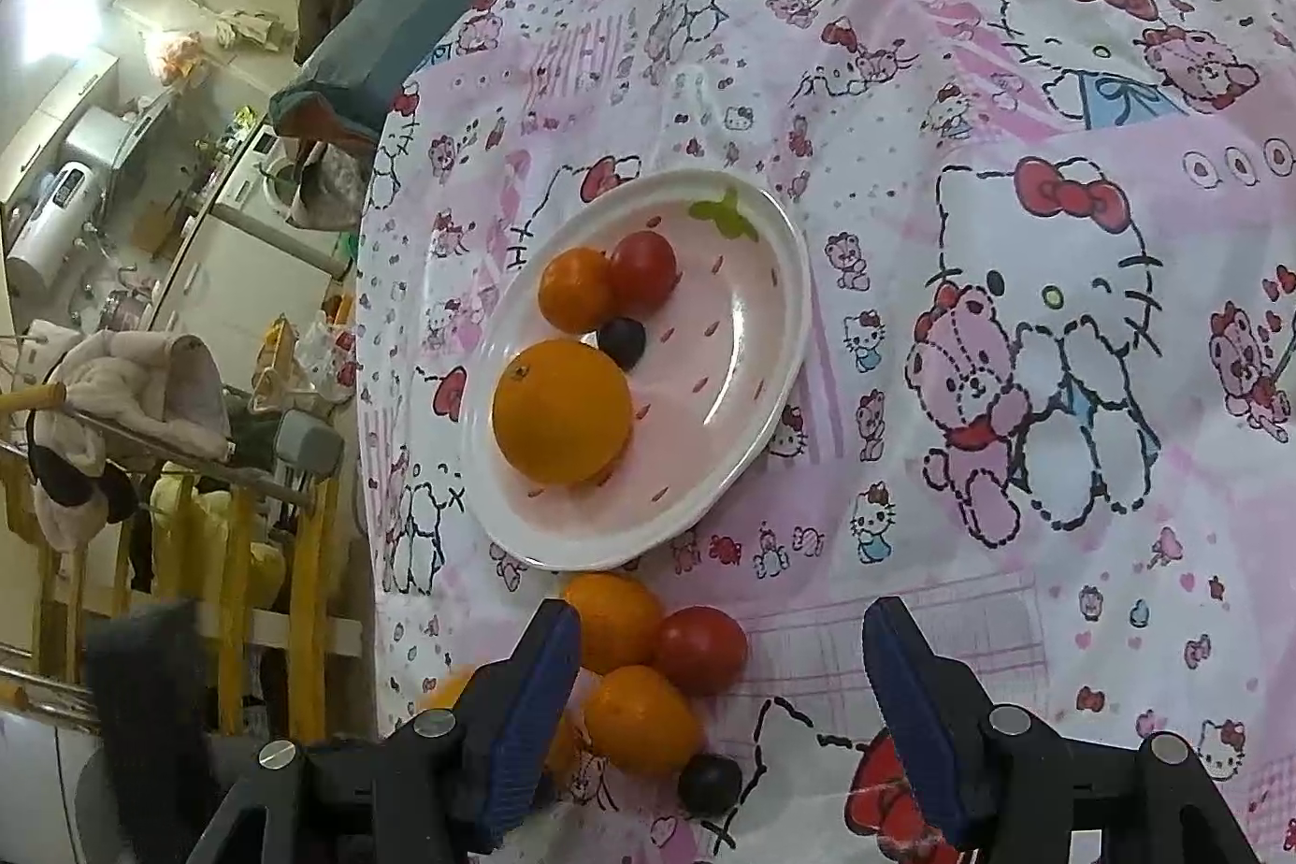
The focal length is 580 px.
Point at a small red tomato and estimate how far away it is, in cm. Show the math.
Location: (699, 644)
Edge pixels: (665, 618), (734, 679)
Apparent size = sqrt((734 - 665)^2 + (679 - 618)^2) = 92 px
Real size ≈ 3.2 cm
Distance from the camera = focal length * real size / apparent size = 580 * 3.2 / 92 = 20.2 cm
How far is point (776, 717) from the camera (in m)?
0.182
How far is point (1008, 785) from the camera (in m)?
0.061
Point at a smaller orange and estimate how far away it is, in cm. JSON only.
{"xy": [575, 295], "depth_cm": 26.0}
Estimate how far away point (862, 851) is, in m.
0.138
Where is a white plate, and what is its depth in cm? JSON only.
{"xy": [726, 345], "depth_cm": 24.3}
